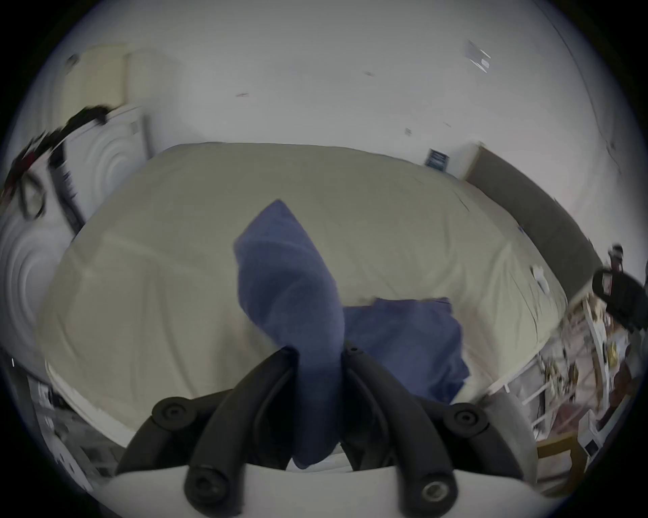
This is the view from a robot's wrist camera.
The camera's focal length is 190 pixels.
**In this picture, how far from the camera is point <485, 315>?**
That's 32 cm.

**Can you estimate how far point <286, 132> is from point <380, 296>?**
Around 100 cm.

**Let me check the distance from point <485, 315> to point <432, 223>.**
~31 cm

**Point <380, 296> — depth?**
I'd say 31 cm.

